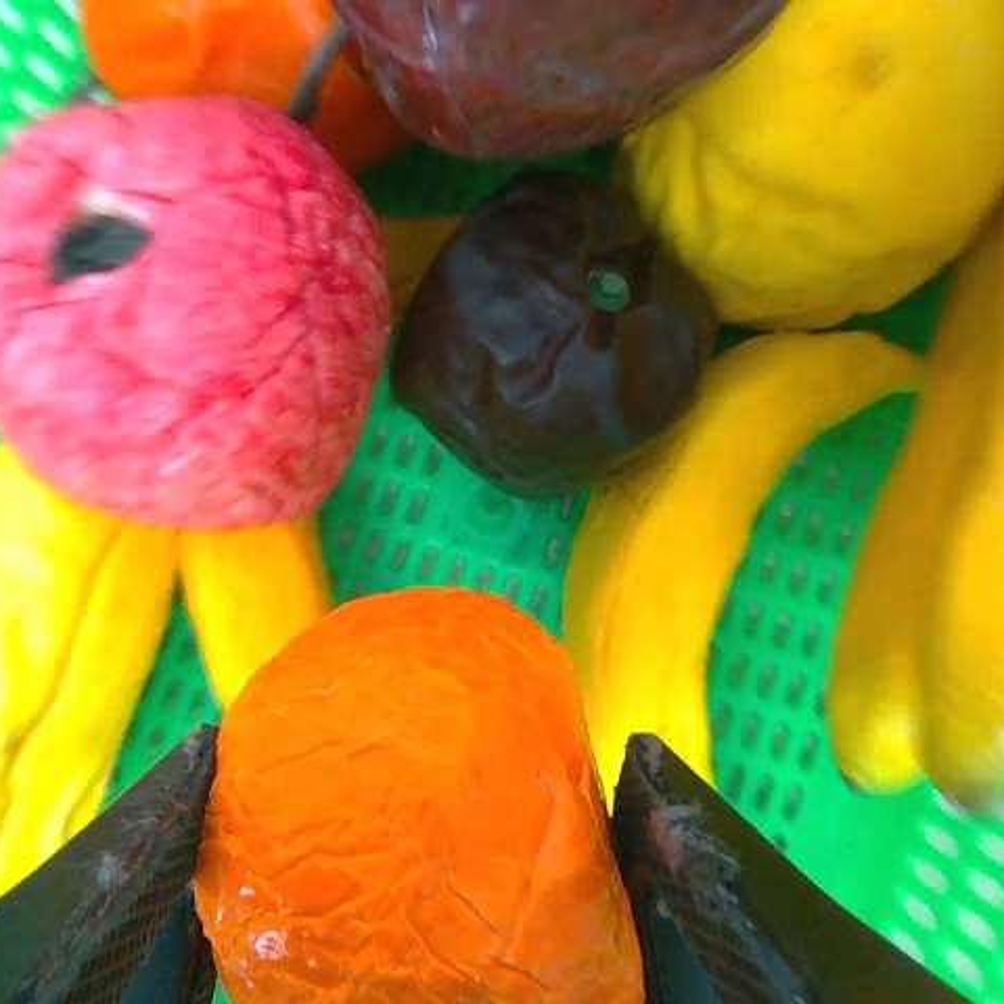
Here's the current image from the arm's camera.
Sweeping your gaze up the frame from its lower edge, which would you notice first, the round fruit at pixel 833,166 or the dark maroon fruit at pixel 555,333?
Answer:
the dark maroon fruit
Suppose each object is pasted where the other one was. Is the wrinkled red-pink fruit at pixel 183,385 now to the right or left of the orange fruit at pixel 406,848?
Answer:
right
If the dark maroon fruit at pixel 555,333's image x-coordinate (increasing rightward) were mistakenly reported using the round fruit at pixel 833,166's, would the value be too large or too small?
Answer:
too large
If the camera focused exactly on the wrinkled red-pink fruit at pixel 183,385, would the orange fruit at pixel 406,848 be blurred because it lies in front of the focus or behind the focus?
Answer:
in front of the focus
